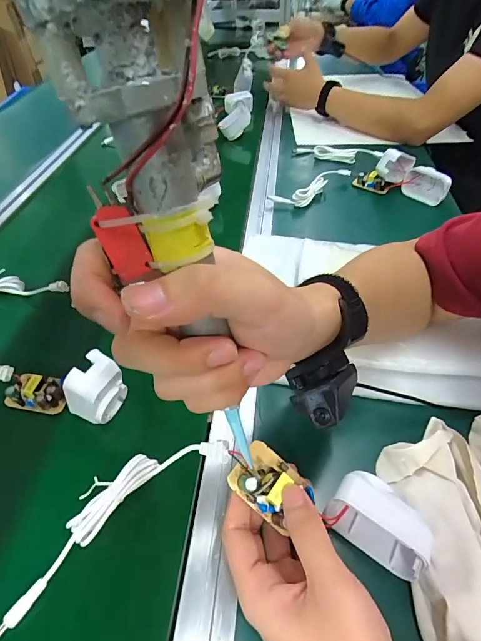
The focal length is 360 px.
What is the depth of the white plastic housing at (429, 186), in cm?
58.5
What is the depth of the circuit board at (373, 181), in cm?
61.8
